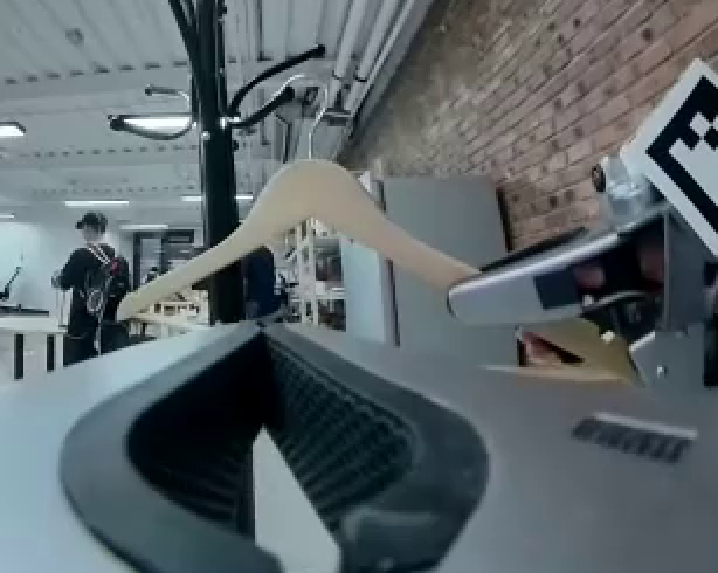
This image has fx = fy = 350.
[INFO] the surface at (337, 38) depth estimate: 226.1 centimeters
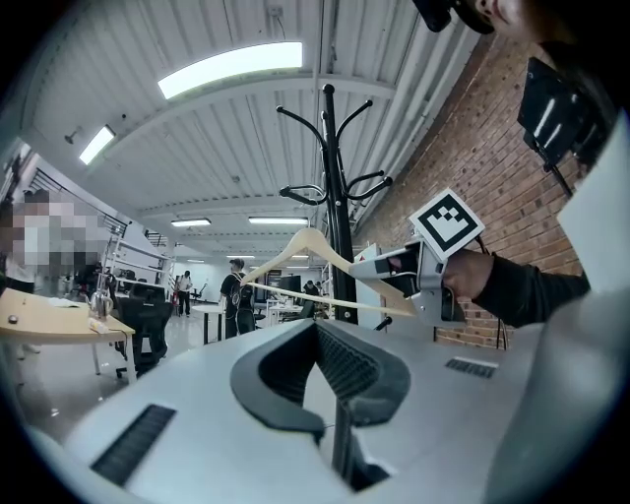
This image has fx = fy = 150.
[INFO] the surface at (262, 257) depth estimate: 436.0 centimeters
